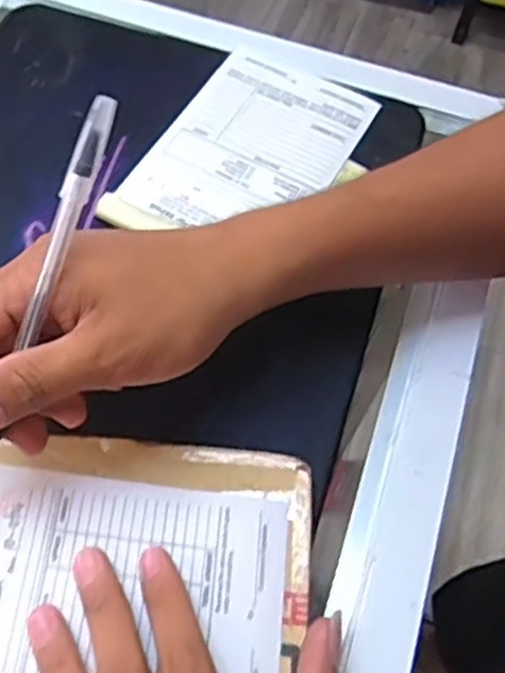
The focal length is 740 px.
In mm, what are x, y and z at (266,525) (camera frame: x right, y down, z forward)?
(5, 80, 344)

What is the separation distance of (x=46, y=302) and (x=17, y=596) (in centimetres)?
12.8

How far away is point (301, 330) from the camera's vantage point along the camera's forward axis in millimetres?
372

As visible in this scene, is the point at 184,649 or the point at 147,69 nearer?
the point at 184,649

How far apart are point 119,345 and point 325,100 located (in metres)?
0.252

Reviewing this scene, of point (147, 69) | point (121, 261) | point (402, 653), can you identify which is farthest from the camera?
point (147, 69)

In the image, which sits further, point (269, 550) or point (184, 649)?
point (269, 550)

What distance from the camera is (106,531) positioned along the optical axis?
0.341 metres

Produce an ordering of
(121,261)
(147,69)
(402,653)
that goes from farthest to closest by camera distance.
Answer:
(147,69)
(402,653)
(121,261)

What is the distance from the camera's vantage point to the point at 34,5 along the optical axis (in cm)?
49.1

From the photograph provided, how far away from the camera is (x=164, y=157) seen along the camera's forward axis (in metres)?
0.433

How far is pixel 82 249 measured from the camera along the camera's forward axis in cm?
29.2

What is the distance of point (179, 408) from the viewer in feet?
1.186

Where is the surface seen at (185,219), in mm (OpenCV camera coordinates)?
(-39, -68, 419)

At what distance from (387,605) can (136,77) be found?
335 mm

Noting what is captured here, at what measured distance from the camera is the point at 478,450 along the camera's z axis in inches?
57.87

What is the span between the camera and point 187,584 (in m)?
0.334

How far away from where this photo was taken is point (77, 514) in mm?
343

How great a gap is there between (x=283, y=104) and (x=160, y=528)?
26.6cm

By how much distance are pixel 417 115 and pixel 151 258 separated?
253 mm

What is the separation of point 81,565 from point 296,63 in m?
0.328

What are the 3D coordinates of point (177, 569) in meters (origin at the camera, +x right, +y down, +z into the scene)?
(-0.033, 0.097, 0.336)
